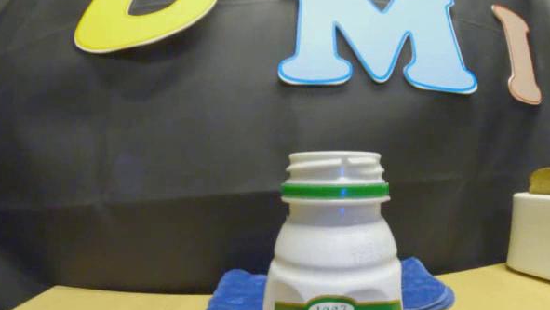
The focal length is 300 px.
depth at the surface at (286,87) - 47.1 cm.
depth at the bottle at (334,303) - 7.6 cm.
depth at the surface at (365,161) - 9.2 cm.
depth at the surface at (206,168) - 46.4 cm.
depth at the surface at (438,124) - 45.8 cm.
depth at the surface at (99,155) - 47.6 cm.
Euclidean the bottle at (334,303)–the surface at (99,155) - 52.7 cm.
